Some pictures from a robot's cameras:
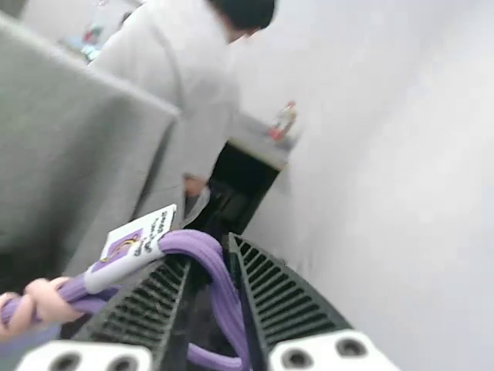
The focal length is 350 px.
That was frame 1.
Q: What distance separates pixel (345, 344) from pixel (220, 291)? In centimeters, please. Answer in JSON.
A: {"value_cm": 5.0}
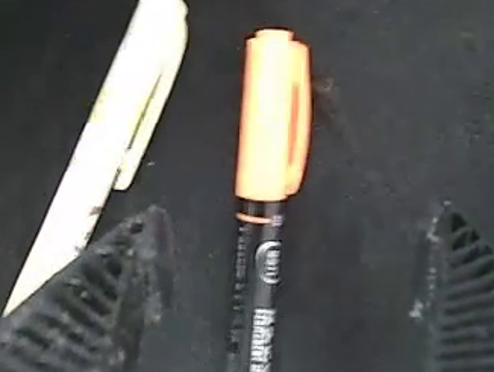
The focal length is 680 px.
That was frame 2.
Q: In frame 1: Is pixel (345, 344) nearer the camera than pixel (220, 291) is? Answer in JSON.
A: {"value": true}
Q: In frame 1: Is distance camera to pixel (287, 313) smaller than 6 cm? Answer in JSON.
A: {"value": false}
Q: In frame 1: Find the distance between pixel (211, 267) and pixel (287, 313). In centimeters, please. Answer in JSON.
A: {"value_cm": 3.3}
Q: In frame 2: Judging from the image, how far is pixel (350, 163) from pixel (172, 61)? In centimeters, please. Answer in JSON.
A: {"value_cm": 5.4}
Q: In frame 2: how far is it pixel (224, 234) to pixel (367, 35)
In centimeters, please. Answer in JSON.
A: {"value_cm": 6.4}
